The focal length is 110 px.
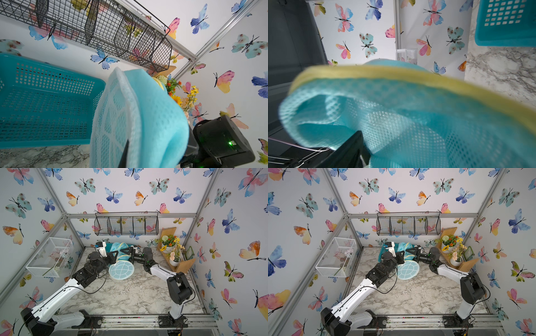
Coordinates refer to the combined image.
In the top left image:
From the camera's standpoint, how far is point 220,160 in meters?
0.17

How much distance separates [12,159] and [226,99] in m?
0.89

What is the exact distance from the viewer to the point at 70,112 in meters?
0.43

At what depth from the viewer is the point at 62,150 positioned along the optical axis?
0.35m

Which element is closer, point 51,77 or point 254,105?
point 51,77

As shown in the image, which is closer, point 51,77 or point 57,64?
point 51,77

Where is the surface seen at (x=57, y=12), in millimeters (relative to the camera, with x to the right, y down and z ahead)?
(-258, -226, 360)

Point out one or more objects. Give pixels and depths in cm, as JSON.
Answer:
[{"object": "teal basket", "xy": [33, 100], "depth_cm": 39.3}]

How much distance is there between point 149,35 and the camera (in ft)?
1.67

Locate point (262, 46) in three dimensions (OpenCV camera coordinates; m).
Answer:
(0.620, -0.168, 0.486)

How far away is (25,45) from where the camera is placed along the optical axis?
1.317 ft

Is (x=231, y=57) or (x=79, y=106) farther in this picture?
(x=231, y=57)

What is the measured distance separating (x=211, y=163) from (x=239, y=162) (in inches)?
1.55

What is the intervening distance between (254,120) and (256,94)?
0.370ft

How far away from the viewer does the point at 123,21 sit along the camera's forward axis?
0.43m

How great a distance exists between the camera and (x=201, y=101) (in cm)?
67.4

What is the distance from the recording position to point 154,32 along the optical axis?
0.48m

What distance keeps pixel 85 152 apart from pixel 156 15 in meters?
0.59
